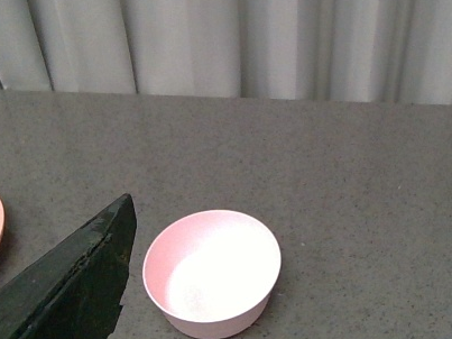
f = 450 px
(1) Does the bowl located at (211, 267) lie closer than 0.57 metres to the tips of the claw?
Solution: Yes
